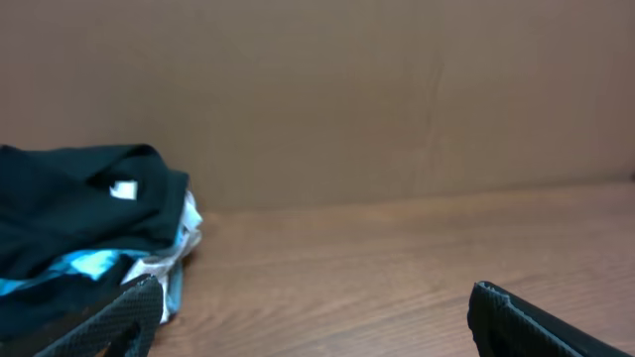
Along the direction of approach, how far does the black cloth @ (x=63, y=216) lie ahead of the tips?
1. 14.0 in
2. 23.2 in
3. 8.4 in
3. 8.4 in
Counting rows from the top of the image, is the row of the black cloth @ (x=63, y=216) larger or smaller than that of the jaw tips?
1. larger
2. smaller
2. smaller
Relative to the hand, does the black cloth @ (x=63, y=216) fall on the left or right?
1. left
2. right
1. left
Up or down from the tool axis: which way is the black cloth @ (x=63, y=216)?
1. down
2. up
1. down
